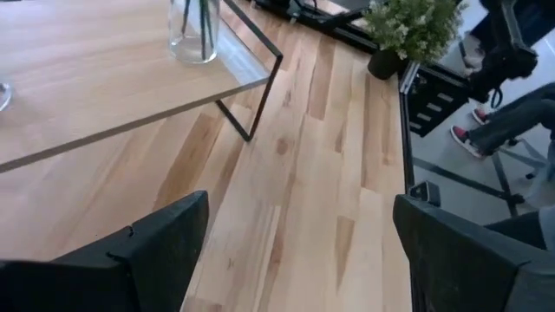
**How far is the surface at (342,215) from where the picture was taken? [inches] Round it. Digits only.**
18

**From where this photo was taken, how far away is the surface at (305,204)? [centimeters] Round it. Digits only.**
45

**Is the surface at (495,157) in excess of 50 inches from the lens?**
Yes.

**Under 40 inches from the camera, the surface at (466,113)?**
No.

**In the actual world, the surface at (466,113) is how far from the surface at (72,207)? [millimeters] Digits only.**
2936

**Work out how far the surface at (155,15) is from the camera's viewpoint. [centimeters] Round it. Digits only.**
36

